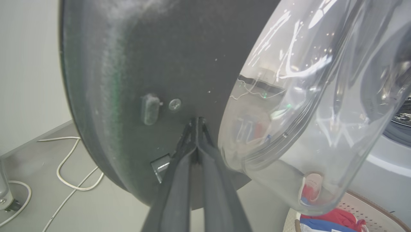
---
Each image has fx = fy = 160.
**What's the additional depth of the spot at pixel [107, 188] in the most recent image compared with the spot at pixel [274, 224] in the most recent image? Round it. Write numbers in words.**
Three inches

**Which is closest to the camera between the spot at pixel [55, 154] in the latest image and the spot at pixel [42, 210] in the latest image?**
The spot at pixel [42, 210] in the latest image

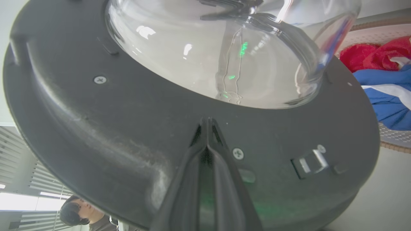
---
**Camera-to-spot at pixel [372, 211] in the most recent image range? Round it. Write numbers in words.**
Sixteen inches

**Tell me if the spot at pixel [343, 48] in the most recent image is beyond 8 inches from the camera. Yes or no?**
Yes

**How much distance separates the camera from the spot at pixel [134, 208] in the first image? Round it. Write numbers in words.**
Twenty inches

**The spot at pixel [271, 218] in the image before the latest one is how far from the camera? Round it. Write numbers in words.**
Twenty inches

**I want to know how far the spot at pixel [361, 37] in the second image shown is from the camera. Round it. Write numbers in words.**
Fourteen inches

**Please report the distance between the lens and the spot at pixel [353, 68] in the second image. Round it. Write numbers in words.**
Sixteen inches

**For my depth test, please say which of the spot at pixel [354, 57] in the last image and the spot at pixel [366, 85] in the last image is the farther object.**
The spot at pixel [354, 57] in the last image

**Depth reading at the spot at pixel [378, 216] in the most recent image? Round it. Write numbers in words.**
Sixteen inches

